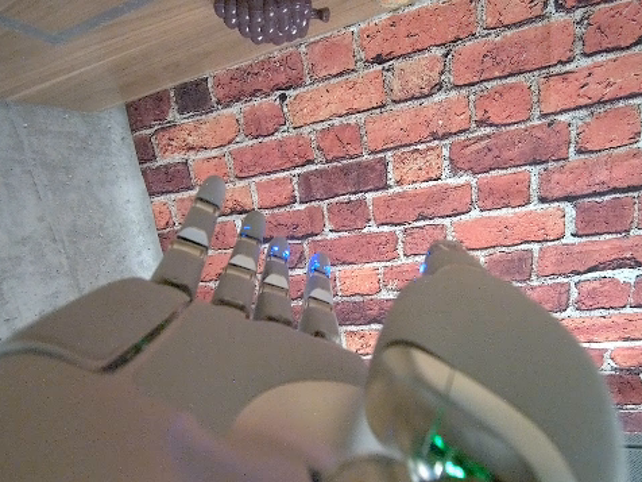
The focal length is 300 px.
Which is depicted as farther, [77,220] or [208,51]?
[77,220]

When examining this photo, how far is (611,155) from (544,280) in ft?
0.713

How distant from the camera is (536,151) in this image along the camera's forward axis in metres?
0.543

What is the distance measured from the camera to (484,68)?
0.527 meters

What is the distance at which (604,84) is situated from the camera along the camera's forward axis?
0.508m

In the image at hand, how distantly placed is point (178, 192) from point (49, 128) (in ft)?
0.827

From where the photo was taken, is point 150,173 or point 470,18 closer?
point 470,18

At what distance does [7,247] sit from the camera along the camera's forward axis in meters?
0.471

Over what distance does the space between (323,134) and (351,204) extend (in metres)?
0.139

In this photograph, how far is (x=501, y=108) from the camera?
1.760ft

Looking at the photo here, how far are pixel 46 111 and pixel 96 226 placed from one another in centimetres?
21.9

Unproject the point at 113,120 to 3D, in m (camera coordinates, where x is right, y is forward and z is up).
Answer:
(-0.505, 0.713, 0.269)

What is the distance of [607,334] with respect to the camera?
0.602 m

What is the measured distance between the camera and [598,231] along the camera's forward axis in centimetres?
55.9

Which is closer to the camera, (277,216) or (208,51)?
(208,51)

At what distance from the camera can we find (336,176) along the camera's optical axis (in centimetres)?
60.9

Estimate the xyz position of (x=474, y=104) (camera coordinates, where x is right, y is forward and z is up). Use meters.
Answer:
(0.264, 0.542, 0.217)
